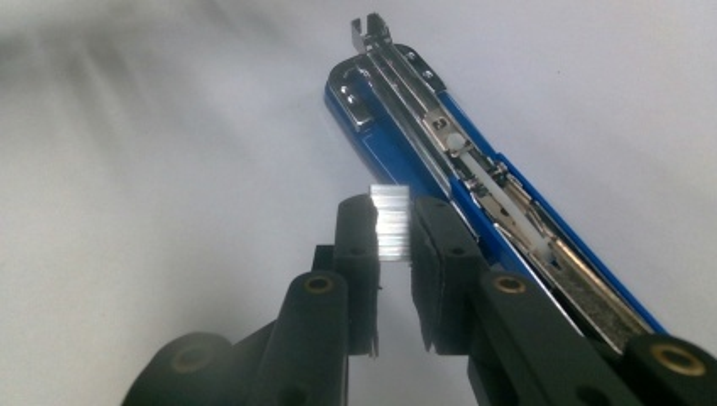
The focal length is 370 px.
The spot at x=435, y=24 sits 23.9 cm from the camera.
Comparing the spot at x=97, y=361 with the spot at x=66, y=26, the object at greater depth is the spot at x=66, y=26.
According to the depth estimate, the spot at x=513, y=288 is 6.6 cm from the camera.
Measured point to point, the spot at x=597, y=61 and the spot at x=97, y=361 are 29.5 cm apart.
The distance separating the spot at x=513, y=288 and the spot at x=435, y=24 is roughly 21.8 cm.
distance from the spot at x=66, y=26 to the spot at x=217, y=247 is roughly 23.8 cm
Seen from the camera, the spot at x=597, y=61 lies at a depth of 21.1 cm.
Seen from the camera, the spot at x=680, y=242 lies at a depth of 15.7 cm.
